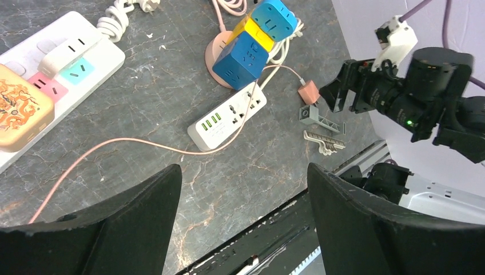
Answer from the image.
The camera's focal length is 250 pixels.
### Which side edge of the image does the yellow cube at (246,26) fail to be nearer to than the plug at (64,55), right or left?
Left.

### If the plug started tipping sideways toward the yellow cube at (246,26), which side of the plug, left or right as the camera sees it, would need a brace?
Right.

